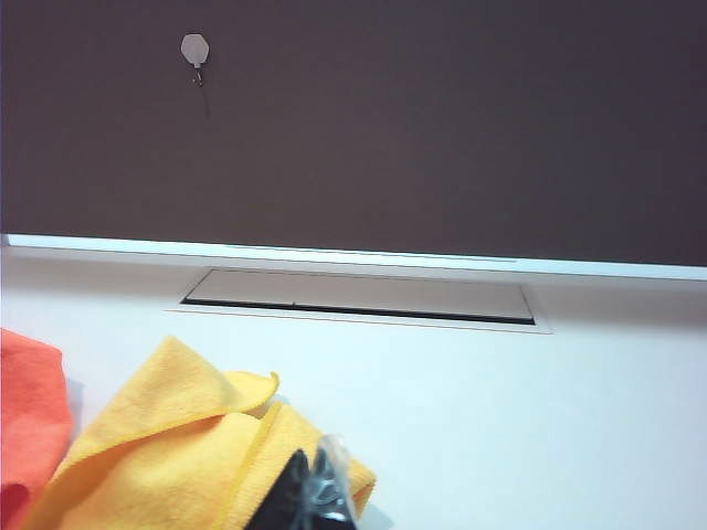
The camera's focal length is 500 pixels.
From the camera's viewpoint, is the spot at (316,258) closer in than the spot at (177,363)?
A: No B: Yes
A
How far off is the spot at (177,363) from the spot at (503,340)?
A: 293 mm B: 536 mm C: 88 mm D: 161 mm
A
How far is it from the spot at (224,428) over to the spot at (362,86)?
A: 849 mm B: 393 mm
B
The spot at (622,23) vs the spot at (652,288), which is nearer the lens?
A: the spot at (622,23) B: the spot at (652,288)
A
What distance separates the spot at (224,428) from the camera?
A: 835 mm B: 187 mm C: 308 mm D: 507 mm
C
